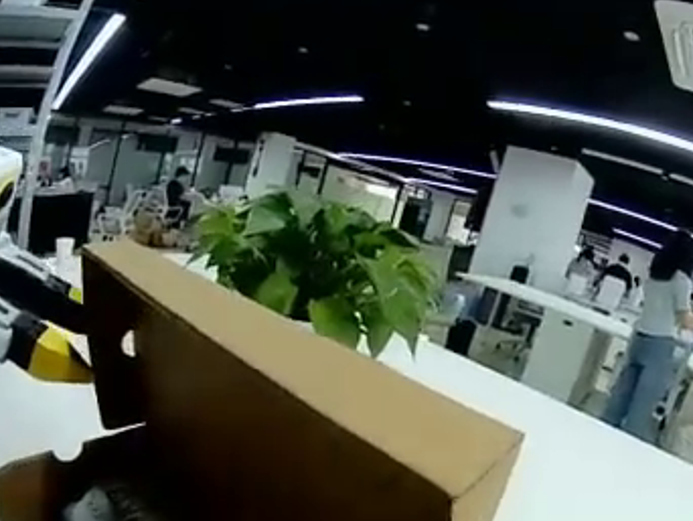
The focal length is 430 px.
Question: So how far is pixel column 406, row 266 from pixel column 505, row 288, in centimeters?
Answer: Roughly 297.1 centimeters

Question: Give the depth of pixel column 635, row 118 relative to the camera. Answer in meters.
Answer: Roughly 3.054 meters

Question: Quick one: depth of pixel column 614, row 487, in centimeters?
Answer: Roughly 48.7 centimeters

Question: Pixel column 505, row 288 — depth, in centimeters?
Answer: Roughly 330.9 centimeters

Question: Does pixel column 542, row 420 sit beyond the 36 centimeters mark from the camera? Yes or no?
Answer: Yes

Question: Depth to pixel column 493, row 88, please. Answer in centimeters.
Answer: Roughly 383.5 centimeters

